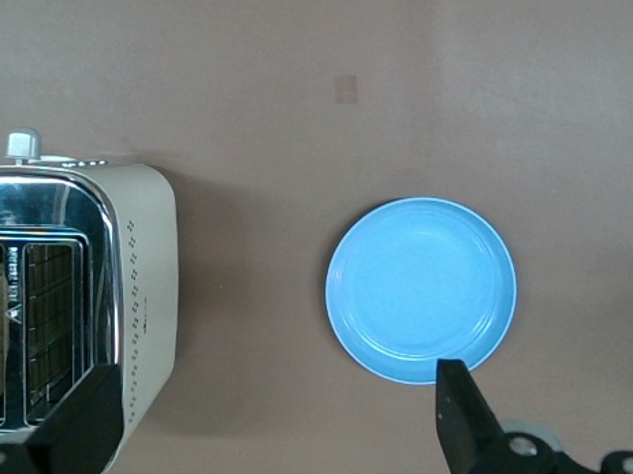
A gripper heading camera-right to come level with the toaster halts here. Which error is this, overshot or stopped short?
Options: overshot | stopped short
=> overshot
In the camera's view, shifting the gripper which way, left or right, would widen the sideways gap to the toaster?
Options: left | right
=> right
